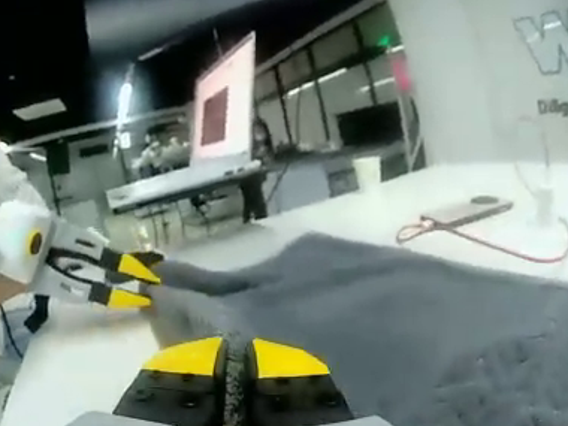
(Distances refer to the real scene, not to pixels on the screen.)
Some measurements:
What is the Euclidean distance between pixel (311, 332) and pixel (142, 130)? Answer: 519.4cm
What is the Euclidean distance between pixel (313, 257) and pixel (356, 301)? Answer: 12.2cm
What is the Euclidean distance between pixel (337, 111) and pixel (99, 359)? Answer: 443.6cm
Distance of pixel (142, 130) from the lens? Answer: 467.3cm
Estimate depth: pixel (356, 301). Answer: 28.2cm
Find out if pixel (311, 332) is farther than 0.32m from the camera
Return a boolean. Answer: False
